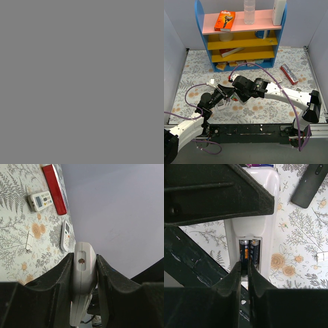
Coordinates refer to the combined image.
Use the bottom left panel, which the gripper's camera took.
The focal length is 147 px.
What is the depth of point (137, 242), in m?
0.77
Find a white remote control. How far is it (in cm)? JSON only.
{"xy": [83, 277], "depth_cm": 10.9}
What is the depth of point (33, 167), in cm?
46.7
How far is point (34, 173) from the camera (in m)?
0.47
